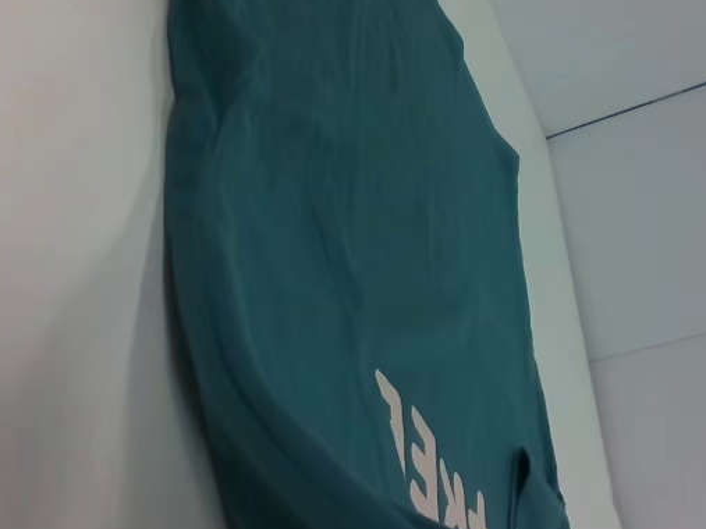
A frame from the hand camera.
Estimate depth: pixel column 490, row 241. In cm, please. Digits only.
70.0
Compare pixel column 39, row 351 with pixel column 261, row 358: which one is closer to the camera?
pixel column 39, row 351
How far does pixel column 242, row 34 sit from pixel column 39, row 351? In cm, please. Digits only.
16.0
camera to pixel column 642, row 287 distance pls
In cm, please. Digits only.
111.9
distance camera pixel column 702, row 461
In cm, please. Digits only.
97.3
